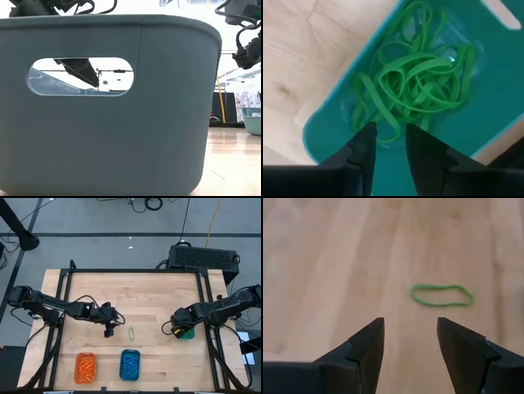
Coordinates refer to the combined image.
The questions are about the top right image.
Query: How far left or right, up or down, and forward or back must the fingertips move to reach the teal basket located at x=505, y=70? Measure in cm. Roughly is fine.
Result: right 9 centimeters, up 3 centimeters and forward 3 centimeters
